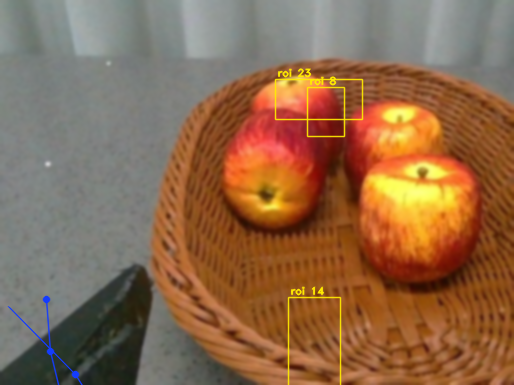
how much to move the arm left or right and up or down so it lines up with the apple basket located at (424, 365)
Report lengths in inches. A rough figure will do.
2 to the right / 5 down
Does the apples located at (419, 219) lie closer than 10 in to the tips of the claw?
yes
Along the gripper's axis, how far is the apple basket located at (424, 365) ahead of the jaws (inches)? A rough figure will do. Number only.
3
